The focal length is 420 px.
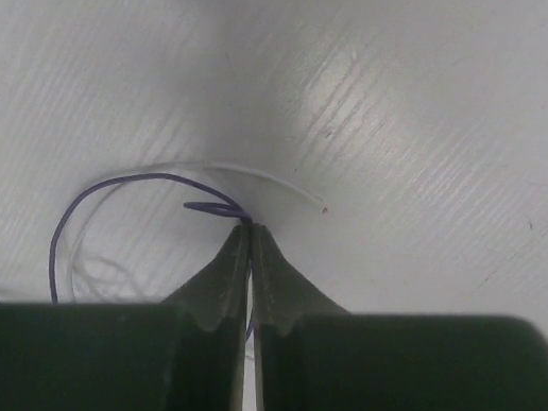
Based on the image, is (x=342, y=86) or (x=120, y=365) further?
(x=342, y=86)

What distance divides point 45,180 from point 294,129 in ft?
0.298

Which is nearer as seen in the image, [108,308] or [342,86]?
[108,308]

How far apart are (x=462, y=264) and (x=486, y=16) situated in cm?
9.6

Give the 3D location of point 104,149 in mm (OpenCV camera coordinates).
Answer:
(-59, -20, 141)

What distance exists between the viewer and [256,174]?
0.494 feet

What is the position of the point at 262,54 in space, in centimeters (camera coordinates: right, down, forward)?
(-0.4, -4.9, 13.3)

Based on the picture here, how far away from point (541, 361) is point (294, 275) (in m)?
0.069

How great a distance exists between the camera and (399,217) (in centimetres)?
16.4

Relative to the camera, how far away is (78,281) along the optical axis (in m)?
0.164

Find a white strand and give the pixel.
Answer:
(261, 175)

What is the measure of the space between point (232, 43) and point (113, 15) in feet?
0.123

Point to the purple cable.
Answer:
(124, 178)

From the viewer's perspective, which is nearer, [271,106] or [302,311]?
[302,311]

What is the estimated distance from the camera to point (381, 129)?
148 millimetres

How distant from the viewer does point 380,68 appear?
13.9 centimetres

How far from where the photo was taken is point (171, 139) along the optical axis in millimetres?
142

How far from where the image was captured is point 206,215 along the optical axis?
0.156m

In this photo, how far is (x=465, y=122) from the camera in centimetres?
15.0
